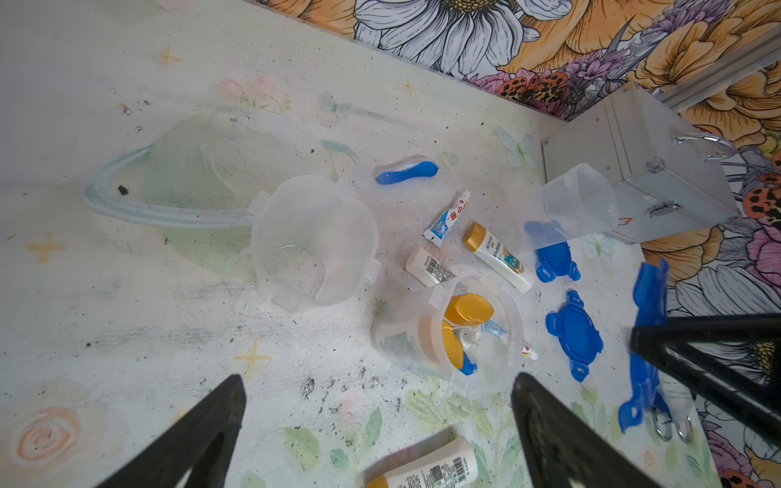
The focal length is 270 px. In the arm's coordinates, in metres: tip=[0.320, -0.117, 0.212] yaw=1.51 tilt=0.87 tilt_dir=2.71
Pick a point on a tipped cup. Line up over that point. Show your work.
Tipped cup: at (566, 206)
Going straight down, the gripper lands at: (302, 355)
Error right in the image ≈ 0.276 m
Error up in the image ≈ 0.153 m
Image right, in the arm's axes = (cos(yaw), sin(yaw)) = (cos(1.51), sin(1.51)) = (0.061, 0.998)
Image up, in the arm's axes = (-sin(yaw), cos(yaw)) = (-0.998, 0.061)
Move = error right · image right + error up · image up = 0.276 · (0.061, 0.998) + 0.153 · (-0.998, 0.061) = (-0.136, 0.285) m
New position = tip + move = (0.320, -0.117) + (-0.136, 0.285) = (0.184, 0.168) m
Distance to move = √((-0.136)² + 0.285²) = 0.316 m
Lined up before the move (within 0.02 m)? 0.316 ≥ 0.02, so no
